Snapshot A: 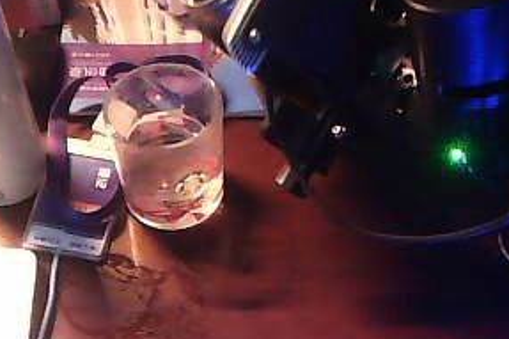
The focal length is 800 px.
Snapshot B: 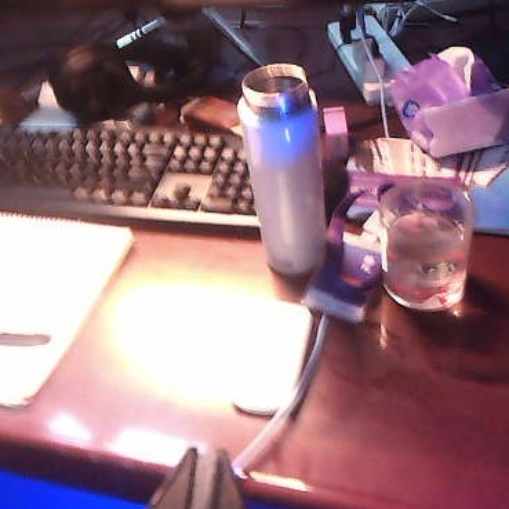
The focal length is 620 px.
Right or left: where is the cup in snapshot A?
Left
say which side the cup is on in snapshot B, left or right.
Right
